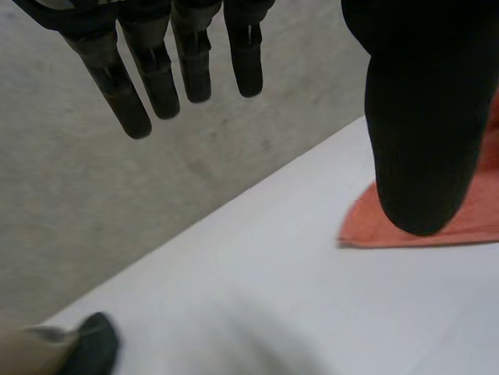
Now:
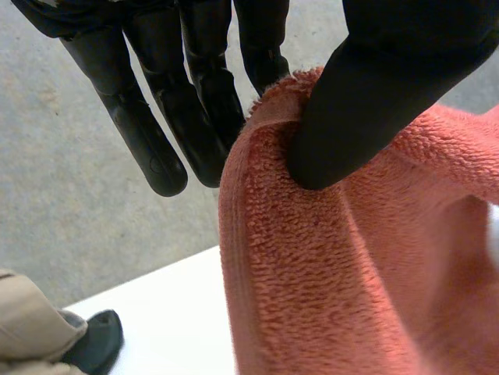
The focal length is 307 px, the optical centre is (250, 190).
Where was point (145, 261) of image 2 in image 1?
[129, 250]
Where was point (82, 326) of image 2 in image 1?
[67, 338]
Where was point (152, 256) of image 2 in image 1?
[135, 244]
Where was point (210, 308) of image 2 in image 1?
[209, 285]
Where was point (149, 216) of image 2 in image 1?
[123, 203]
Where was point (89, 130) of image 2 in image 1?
[30, 119]
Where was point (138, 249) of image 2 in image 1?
[118, 240]
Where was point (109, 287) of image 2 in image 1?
[96, 285]
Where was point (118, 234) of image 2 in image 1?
[92, 228]
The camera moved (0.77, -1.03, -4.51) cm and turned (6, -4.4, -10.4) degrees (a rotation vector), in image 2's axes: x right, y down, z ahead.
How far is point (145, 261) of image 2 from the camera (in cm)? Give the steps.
Match in image 1: (129, 250)
Lens distortion: small
Corrected for the turn = (129, 250) rotated by (-6, 4.4, 10.4) degrees = (141, 261)
Shift in x = 141 - 145 = -4 px, too small to triangulate
Estimated depth: about 68.1 cm
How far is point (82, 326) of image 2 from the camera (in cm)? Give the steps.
Match in image 1: (67, 338)
Lens distortion: small
Corrected for the turn = (67, 338) rotated by (-6, 4.4, 10.4) degrees = (63, 337)
Shift in x = 63 - 82 = -19 px
Pixels from centre = 63 - 250 = -187 px
Depth = (focal length * move right - pixels from centre * move ahead) / shift = (307 * 0.77 - (-187) * (-4.51)) / (-19) = (236.39 - 843.37) / (-19) = -606.98 / (-19) = 31.9 cm
